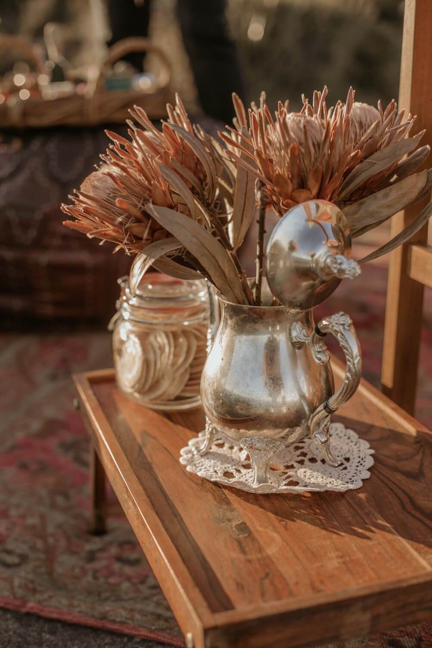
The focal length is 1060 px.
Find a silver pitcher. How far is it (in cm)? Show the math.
Position in the image: (284, 344)
Edges: (254, 484), (326, 202)
Size in the image = √((326 - 254)² + (484 - 202)²) = 291 px
True size ≈ 24.5 cm
Depth = focal length · true size / size in the image = 1060 · 24.5 / 291 = 89.2 cm
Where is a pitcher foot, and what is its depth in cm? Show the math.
Position in the image: (261, 456)
Edges: (260, 437), (260, 484)
Size in the image = 484 - 437 = 47 px
True size ≈ 4.1 cm
Depth = focal length · true size / size in the image = 1060 · 4.1 / 47 = 92.5 cm
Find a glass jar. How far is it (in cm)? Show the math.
Position in the image: (162, 341)
Edges: (158, 409), (164, 275)
Size in the image = √((164 - 158)² + (409 - 275)²) = 134 px
True size ≈ 13.7 cm
Depth = focal length · true size / size in the image = 1060 · 13.7 / 134 = 108.4 cm
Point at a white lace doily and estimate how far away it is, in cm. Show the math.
Position in the image: (285, 464)
Edges: (180, 462), (372, 464)
Size in the image = √((372 - 180)² + (464 - 462)²) = 192 px
True size ≈ 17.5 cm
Depth = focal length · true size / size in the image = 1060 · 17.5 / 192 = 96.6 cm
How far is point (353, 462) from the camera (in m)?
0.966
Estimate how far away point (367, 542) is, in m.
0.851
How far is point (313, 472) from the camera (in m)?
0.947
